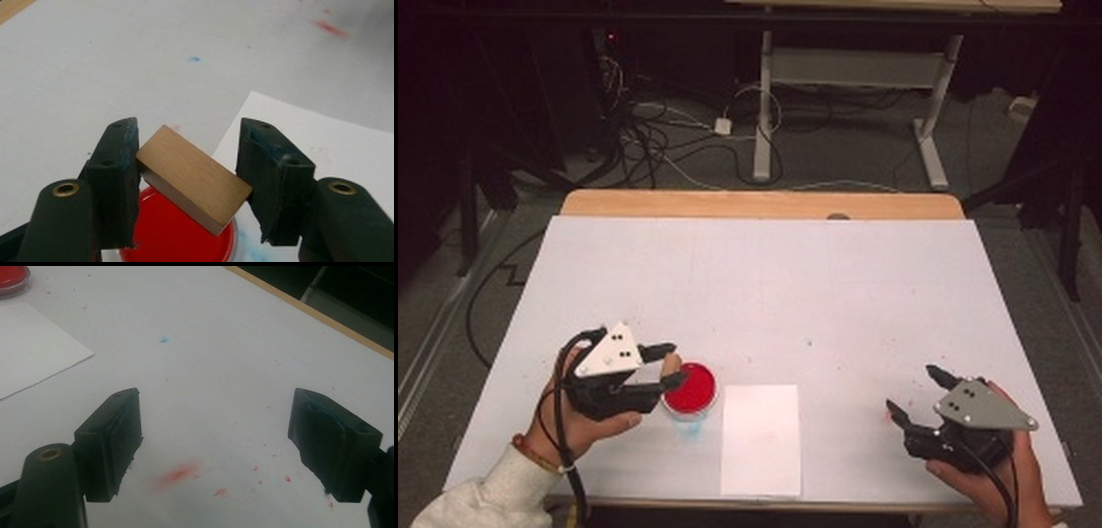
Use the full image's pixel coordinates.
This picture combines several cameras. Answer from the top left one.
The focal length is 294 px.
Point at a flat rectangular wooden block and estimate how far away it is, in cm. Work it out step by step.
Location: (193, 177)
Endpoints: (144, 144), (235, 212)
Size in the image = sqrt((235 - 144)^2 + (212 - 144)^2) = 114 px
Actual size: about 3.4 cm
Depth = focal length * actual size / size in the image = 294 * 3.4 / 114 = 8.8 cm
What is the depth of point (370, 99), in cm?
25.4
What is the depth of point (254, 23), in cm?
33.2
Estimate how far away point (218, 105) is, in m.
0.266
